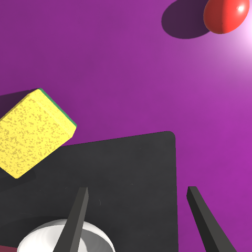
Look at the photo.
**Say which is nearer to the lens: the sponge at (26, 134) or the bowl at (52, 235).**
the sponge

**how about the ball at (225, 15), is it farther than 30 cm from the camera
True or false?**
false

